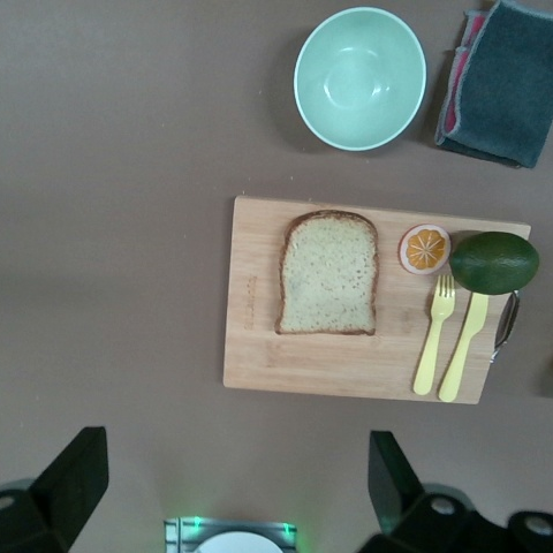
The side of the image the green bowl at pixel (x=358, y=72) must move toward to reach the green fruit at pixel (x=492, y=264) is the right.
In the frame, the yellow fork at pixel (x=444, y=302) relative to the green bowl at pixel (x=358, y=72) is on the right.
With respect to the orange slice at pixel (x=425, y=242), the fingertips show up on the left side of the frame.
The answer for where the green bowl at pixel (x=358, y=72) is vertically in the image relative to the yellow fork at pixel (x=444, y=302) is up.
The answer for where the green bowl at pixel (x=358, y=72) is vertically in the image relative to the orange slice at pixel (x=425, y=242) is up.
